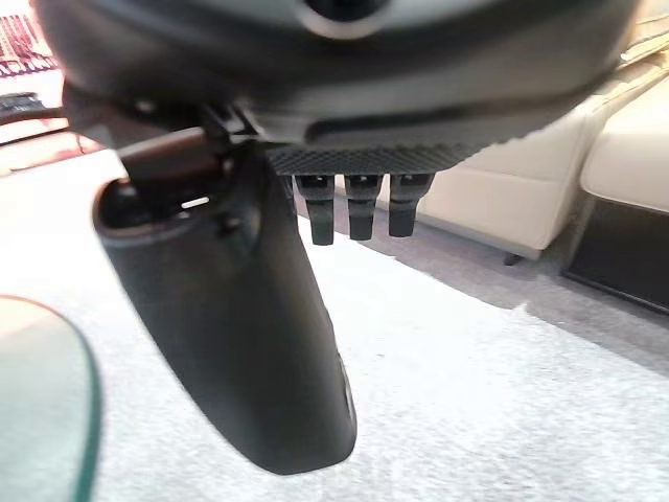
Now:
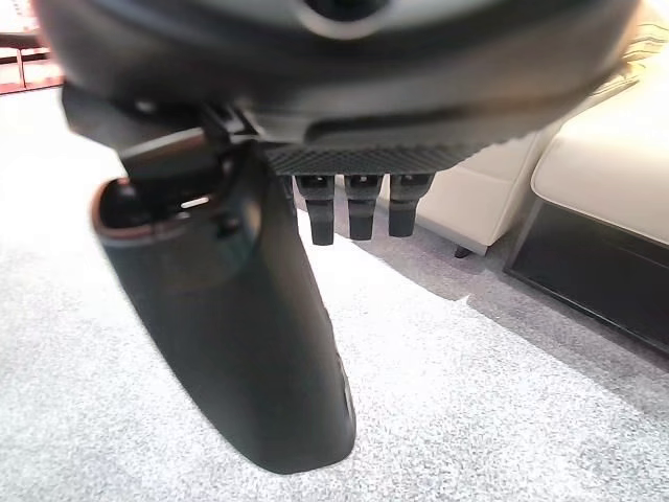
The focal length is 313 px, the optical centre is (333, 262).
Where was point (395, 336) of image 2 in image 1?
[453, 348]
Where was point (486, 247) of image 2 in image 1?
[539, 251]
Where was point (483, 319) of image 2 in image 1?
[545, 326]
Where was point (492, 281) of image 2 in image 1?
[550, 286]
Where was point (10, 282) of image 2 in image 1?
[86, 319]
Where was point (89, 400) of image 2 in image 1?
[166, 423]
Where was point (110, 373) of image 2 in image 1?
[182, 398]
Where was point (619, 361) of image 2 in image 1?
out of view
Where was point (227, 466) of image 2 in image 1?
[301, 485]
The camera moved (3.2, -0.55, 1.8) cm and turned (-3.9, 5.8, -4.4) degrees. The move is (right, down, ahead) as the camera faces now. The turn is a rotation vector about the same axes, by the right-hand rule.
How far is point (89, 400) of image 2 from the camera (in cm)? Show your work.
In image 1: (166, 423)
Lens distortion: small
Corrected for the turn = (166, 423) rotated by (3.9, -5.8, 4.4) degrees = (117, 391)
Parallax in x = 117 − 89 = 28 px
Pixels from centre = 117 − 333 = -216 px
Depth = (focal length × move right − pixels from centre × move ahead) / parallax = (313 × 3.2 − (-216) × 1.8) / 28 = (1001.6 − (-388.8)) / 28 = 1390.4 / 28 = 49.7 cm
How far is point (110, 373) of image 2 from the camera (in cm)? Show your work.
In image 1: (182, 398)
Lens distortion: small
Corrected for the turn = (182, 398) rotated by (3.9, -5.8, 4.4) degrees = (136, 367)
Parallax in x = 136 − 110 = 26 px
Pixels from centre = 136 − 333 = -197 px
Depth = (focal length × move right − pixels from centre × move ahead) / parallax = (313 × 3.2 − (-197) × 1.8) / 26 = (1001.6 − (-354.6)) / 26 = 1356.2 / 26 = 52.2 cm
